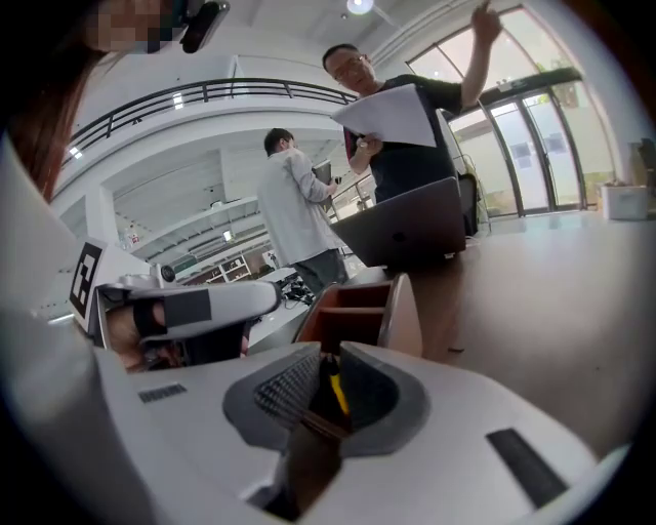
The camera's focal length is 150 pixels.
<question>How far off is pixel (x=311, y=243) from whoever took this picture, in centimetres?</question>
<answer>85.5 centimetres</answer>
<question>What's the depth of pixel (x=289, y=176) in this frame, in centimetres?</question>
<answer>78.2 centimetres</answer>
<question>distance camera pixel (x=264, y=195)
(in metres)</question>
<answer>0.858 metres</answer>
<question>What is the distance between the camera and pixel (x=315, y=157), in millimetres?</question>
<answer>2925 millimetres</answer>
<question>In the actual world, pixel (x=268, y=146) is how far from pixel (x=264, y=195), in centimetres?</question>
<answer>39.7 centimetres</answer>
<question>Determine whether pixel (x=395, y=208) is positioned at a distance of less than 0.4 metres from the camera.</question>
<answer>yes</answer>
